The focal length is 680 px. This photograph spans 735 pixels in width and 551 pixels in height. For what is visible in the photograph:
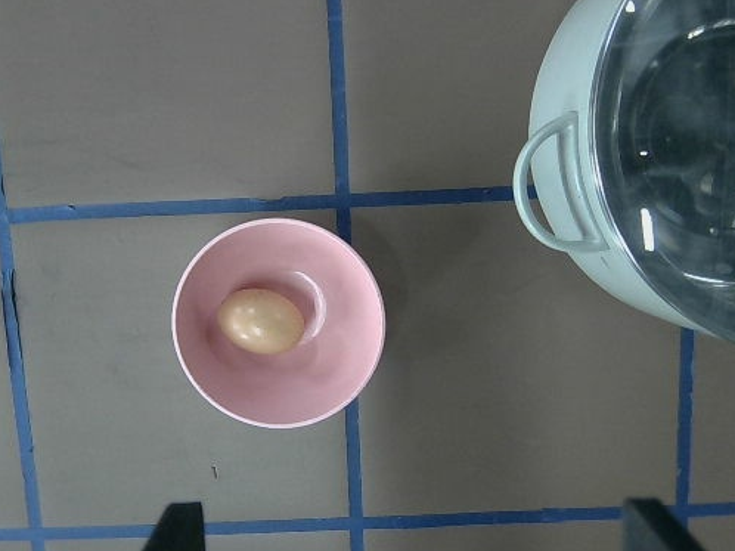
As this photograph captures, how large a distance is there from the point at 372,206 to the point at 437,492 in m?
0.214

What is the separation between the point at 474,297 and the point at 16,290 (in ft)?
1.060

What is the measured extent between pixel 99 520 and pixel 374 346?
25.6cm

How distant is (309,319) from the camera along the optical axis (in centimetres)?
47.5

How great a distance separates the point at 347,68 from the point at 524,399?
262mm

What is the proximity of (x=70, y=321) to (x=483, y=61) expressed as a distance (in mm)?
339

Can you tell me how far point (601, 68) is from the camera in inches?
13.22

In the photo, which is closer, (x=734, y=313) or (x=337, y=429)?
(x=734, y=313)

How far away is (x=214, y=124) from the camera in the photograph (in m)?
0.462

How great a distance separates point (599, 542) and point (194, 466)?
0.995 feet

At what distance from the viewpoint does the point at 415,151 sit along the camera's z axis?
464 mm

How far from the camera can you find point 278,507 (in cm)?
50.4

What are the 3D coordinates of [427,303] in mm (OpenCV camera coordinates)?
(42, 20, 480)

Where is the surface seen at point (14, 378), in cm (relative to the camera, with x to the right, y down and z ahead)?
(-25.5, 7.5, 48.9)

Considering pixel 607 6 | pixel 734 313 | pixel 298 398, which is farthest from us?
pixel 298 398

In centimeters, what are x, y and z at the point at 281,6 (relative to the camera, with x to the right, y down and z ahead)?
(-5.7, -17.8, 45.0)

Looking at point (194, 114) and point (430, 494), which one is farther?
point (430, 494)

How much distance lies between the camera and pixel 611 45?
33.4 centimetres

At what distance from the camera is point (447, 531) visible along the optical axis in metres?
0.506

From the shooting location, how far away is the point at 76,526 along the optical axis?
0.507m

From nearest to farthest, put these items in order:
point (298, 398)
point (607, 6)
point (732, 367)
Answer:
point (607, 6) → point (298, 398) → point (732, 367)

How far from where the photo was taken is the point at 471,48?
0.454 m

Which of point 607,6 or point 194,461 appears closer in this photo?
point 607,6
